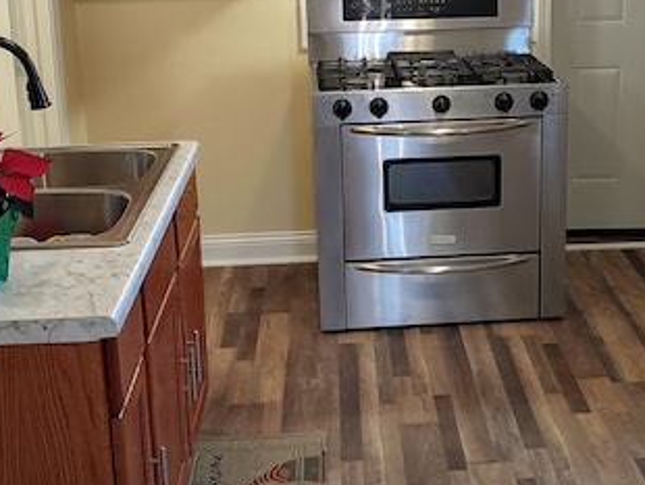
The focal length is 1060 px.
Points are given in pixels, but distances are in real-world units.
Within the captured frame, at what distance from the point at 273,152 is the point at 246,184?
0.59 ft

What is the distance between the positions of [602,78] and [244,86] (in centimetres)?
154

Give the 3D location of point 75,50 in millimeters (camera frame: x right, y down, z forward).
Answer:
(-991, -774, 4308)

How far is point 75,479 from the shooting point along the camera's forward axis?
2.00 metres

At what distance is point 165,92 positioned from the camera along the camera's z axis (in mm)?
4403

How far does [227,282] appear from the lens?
4479 millimetres

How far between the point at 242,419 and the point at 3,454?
145cm

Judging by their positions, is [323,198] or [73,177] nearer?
[73,177]

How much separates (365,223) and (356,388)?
2.04ft

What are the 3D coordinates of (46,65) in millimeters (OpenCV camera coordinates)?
(-1005, -649, 3922)

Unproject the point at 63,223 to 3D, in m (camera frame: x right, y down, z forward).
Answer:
(-0.64, -0.05, 2.69)

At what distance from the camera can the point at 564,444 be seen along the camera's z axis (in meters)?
3.15

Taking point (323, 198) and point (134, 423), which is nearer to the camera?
point (134, 423)

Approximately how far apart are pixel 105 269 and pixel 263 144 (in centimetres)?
245

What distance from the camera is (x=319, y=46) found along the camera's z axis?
14.2 feet

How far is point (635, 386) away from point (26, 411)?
7.10 ft

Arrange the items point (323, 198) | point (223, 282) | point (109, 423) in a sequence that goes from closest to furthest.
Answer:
point (109, 423) < point (323, 198) < point (223, 282)

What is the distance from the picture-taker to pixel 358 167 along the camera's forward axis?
3.77 meters

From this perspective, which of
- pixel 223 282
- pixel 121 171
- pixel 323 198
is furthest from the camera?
pixel 223 282

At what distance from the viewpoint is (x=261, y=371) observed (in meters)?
3.69

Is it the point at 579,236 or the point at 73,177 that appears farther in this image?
the point at 579,236

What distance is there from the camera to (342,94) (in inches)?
145

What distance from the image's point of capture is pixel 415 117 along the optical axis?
371 centimetres
